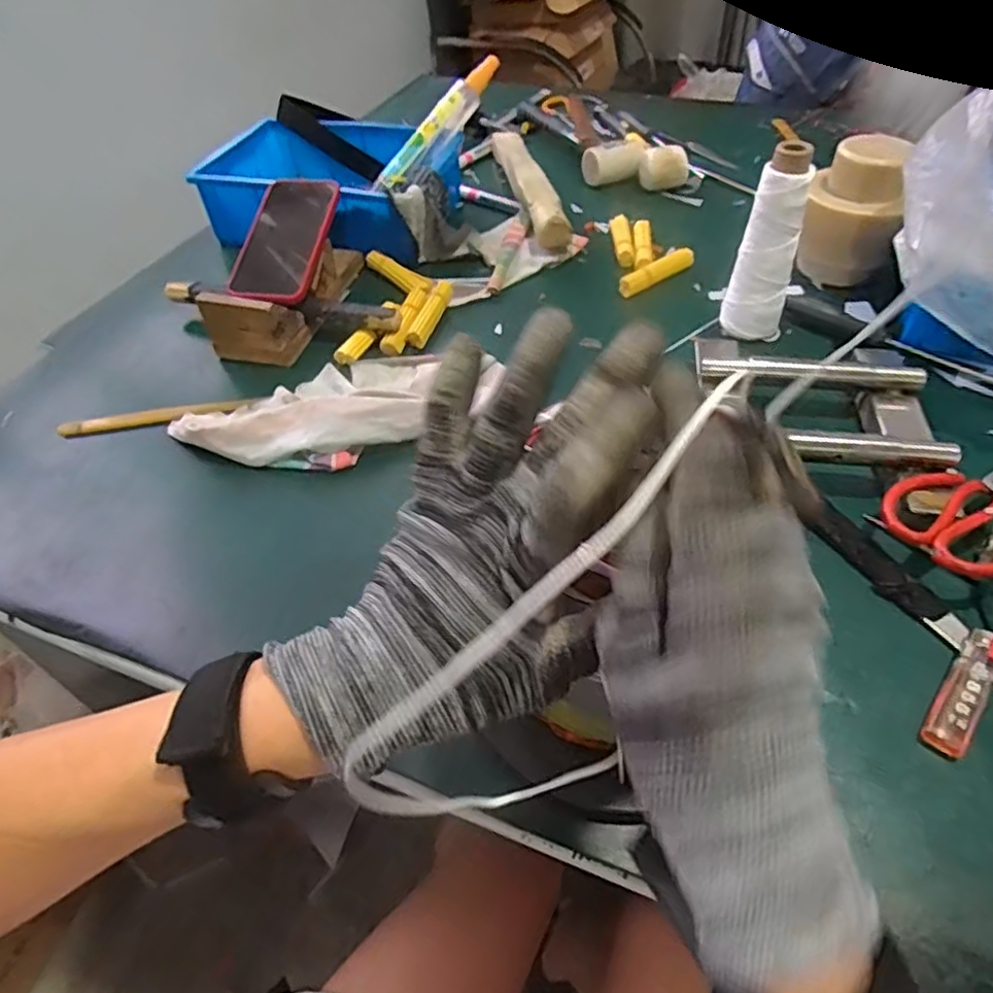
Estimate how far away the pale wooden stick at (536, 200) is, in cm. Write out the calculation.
Endpoints: (503, 131), (564, 252)
Actual size ≈ 17.4 cm
Size in pixels = sqrt((564 - 503)^2 + (252 - 131)^2) = 136 px
Focal length ≈ 650 px
Distance = focal length * actual size / size in pixels = 650 * 17.4 / 136 = 83.2 cm
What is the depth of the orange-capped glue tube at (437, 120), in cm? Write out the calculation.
Endpoints: (497, 57), (388, 191)
Actual size ≈ 21.4 cm
Size in pixels = sqrt((497 - 388)^2 + (191 - 57)^2) = 173 px
Distance = focal length * actual size / size in pixels = 650 * 21.4 / 173 = 80.4 cm
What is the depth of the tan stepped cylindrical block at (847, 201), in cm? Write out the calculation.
Endpoints: (869, 133), (840, 289)
Actual size ≈ 16.2 cm
Size in pixels = sqrt((869 - 840)^2 + (289 - 133)^2) = 159 px
Distance = focal length * actual size / size in pixels = 650 * 16.2 / 159 = 66.2 cm
